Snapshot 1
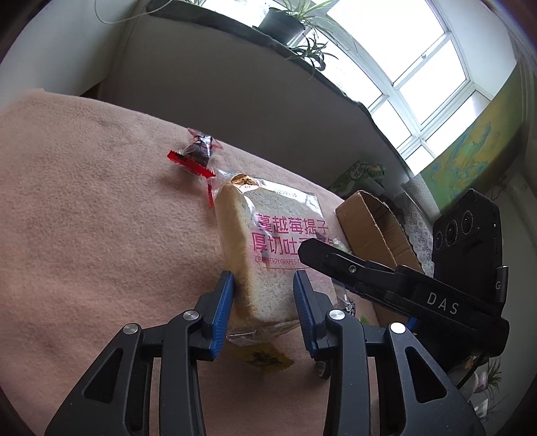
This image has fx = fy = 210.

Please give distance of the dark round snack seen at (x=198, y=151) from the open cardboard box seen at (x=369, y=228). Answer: 26.5 centimeters
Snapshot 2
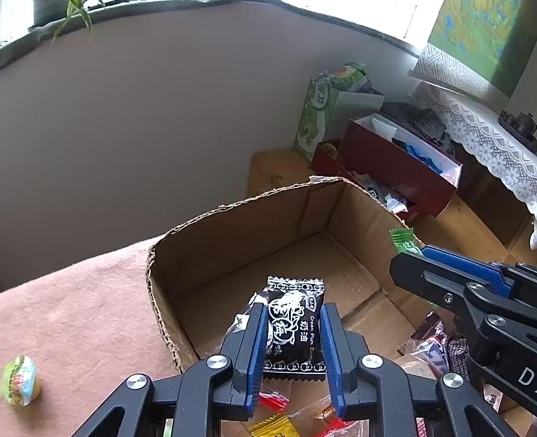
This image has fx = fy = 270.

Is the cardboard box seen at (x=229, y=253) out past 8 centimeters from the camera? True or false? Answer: true
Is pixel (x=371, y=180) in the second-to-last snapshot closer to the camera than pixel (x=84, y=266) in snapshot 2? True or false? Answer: false
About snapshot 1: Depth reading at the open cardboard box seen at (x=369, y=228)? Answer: 29.4 centimeters
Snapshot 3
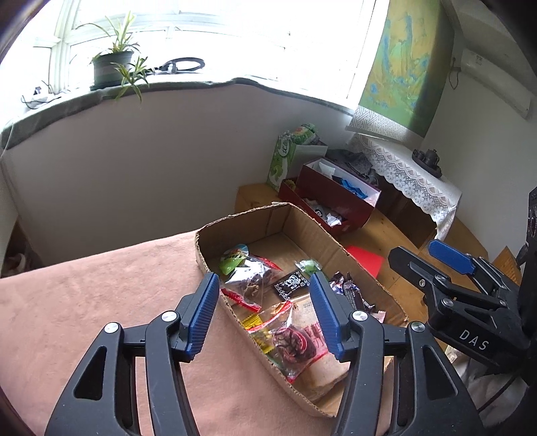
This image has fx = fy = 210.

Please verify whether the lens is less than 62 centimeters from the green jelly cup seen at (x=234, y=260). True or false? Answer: true
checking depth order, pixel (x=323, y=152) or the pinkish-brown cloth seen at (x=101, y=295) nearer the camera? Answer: the pinkish-brown cloth seen at (x=101, y=295)
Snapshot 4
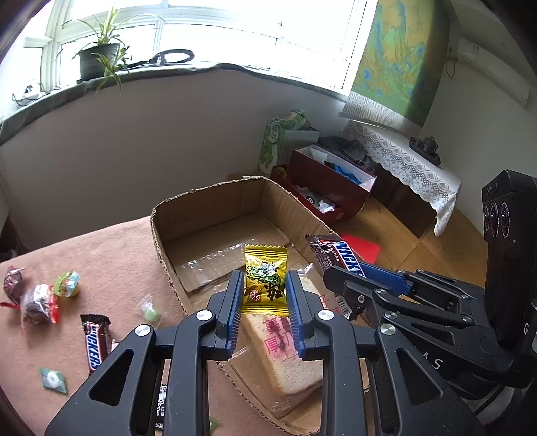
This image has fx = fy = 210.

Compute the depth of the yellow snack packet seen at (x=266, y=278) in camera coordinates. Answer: 12.0 centimeters
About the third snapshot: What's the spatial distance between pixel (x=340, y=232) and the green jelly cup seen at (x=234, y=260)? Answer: 57.8 centimeters
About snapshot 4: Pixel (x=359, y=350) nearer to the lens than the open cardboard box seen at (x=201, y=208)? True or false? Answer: true
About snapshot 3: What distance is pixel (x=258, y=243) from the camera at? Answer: 32.9 centimeters
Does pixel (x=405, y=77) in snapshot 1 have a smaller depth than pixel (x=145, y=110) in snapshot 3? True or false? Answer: false
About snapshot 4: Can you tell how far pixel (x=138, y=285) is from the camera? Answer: 19.7 centimeters
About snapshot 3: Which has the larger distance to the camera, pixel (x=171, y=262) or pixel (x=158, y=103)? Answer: pixel (x=158, y=103)
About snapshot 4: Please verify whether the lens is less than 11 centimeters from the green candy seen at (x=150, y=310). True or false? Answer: false
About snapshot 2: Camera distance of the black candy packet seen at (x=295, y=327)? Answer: 11.3 centimeters
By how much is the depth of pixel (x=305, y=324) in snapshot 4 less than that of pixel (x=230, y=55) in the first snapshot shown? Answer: 39.7 centimeters
